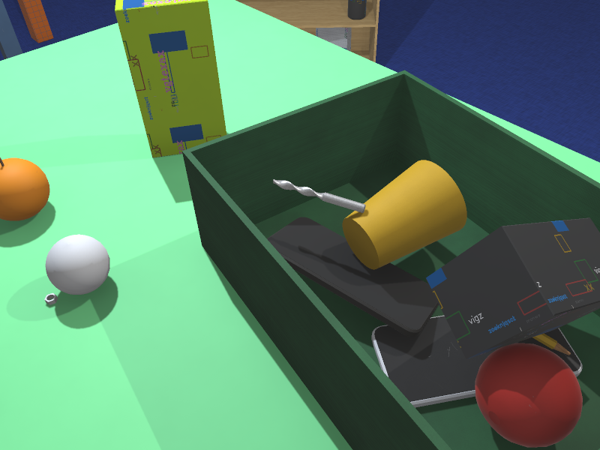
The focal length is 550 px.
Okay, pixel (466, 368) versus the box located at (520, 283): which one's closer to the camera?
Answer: The box located at (520, 283).
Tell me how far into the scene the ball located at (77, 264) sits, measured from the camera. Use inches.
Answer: 19.5 inches.
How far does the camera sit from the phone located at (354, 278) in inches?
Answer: 19.3 inches.
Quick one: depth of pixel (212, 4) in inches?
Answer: 41.7 inches.
